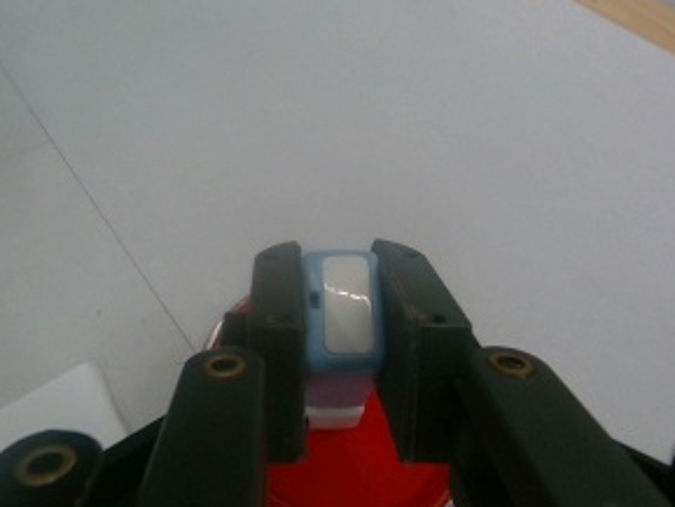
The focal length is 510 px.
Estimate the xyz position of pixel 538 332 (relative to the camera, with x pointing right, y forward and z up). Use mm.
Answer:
(67, 177, -27)

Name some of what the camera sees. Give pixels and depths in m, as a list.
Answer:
- blue stamp (342, 311): 0.090 m

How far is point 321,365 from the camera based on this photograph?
0.285 ft

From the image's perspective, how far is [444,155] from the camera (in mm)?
221

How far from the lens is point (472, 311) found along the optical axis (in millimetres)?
178

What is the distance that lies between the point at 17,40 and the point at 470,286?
0.233 metres

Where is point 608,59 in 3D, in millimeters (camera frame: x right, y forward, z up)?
(142, 281, 102)

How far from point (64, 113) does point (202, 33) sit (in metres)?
0.082

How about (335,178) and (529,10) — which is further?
(529,10)

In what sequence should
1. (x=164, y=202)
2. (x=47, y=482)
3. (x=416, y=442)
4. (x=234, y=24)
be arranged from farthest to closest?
1. (x=234, y=24)
2. (x=164, y=202)
3. (x=416, y=442)
4. (x=47, y=482)

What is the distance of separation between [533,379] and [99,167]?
17.8cm

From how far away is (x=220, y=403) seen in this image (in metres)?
0.062

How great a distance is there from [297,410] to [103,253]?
121 mm

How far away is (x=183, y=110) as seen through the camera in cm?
21.5

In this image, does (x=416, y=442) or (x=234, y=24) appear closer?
(x=416, y=442)

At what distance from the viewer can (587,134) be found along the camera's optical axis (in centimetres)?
24.3

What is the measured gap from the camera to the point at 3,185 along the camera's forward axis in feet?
0.588

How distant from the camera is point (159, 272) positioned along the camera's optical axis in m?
0.169
